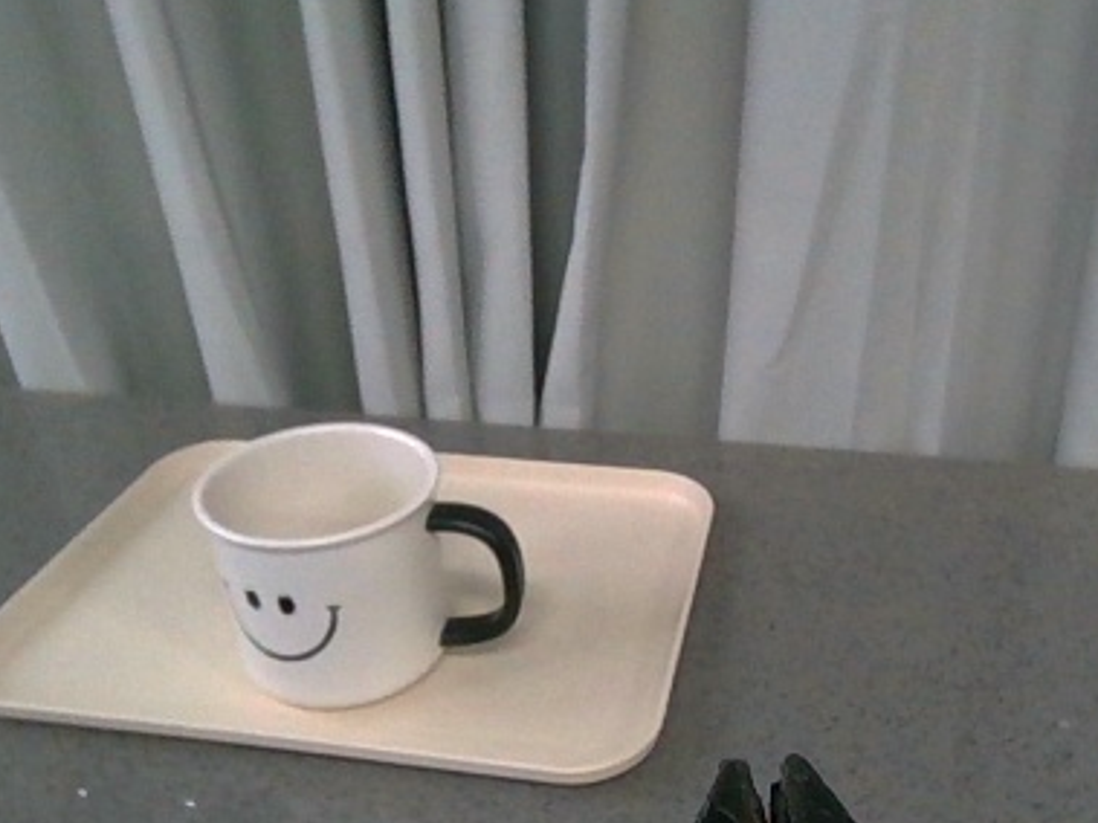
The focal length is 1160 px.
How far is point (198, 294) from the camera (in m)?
0.667
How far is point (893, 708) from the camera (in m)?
0.476
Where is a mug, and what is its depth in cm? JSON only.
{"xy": [320, 630], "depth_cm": 43.9}
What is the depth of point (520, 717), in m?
0.470
